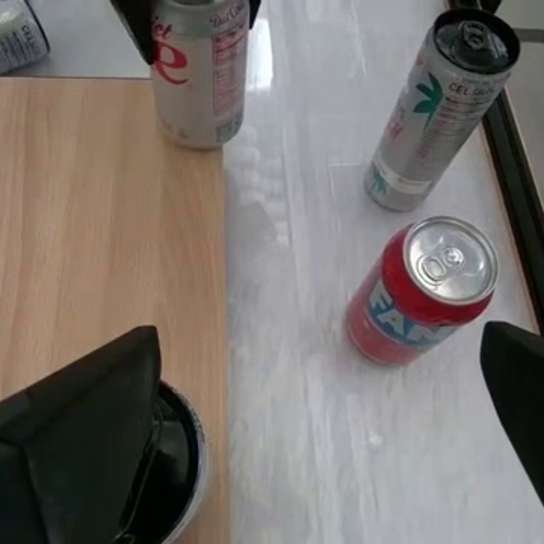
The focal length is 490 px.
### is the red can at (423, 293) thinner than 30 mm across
no

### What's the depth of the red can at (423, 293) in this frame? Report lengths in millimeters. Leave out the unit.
262

